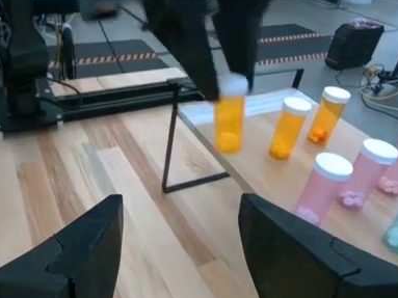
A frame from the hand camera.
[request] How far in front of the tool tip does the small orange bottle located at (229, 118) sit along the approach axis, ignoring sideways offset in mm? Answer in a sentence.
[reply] Moving straight along its axis, the tool tip reaches the level of the small orange bottle located at (229, 118) after 163 millimetres.
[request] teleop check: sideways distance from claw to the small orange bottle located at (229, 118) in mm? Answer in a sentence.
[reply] To be in line with the small orange bottle located at (229, 118), the fingertips should slide 50 millimetres right.
